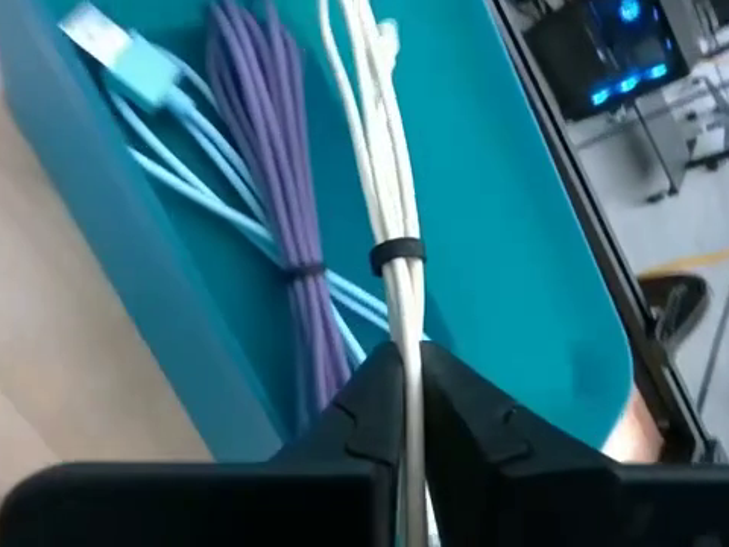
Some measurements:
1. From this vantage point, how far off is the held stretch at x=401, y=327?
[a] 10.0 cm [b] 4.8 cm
[a] 10.0 cm
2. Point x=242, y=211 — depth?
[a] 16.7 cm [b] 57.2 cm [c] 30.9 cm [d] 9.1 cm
[a] 16.7 cm
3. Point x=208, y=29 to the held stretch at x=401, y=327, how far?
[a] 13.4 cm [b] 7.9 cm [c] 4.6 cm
[a] 13.4 cm
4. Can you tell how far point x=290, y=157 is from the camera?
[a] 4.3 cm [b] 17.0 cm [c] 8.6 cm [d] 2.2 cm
[b] 17.0 cm
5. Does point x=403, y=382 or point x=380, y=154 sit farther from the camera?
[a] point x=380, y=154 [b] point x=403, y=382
[a] point x=380, y=154
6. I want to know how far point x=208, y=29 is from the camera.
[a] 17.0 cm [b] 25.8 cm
[a] 17.0 cm
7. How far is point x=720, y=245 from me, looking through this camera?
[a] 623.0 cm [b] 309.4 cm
[b] 309.4 cm
